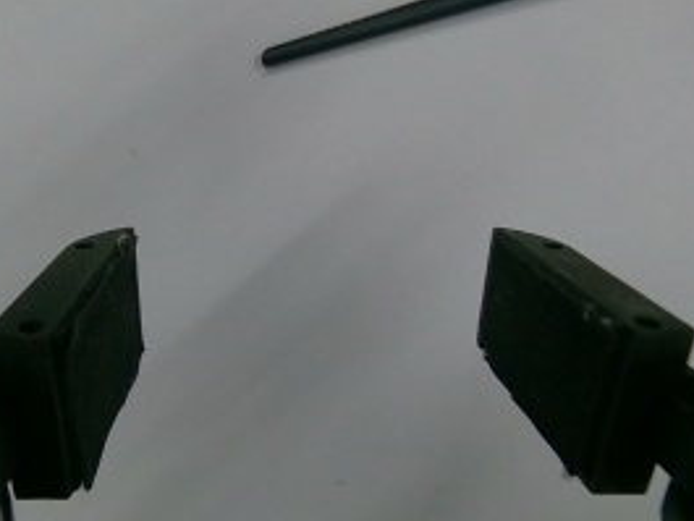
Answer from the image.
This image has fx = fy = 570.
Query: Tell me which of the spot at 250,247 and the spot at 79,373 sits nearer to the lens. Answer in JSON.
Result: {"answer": "spot at 79,373"}
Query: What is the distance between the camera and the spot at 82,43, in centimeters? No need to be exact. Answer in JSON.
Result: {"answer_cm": 16}
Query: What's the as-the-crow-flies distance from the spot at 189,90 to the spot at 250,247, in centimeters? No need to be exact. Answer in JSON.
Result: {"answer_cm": 5}
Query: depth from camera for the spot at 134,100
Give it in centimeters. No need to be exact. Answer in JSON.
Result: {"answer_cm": 16}
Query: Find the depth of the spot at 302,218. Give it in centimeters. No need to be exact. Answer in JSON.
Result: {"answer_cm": 16}
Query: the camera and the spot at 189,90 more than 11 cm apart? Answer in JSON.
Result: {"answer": true}
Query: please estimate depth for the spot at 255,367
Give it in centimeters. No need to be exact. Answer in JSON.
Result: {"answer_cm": 16}
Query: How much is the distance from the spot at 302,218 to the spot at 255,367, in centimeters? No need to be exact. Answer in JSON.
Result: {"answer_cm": 4}
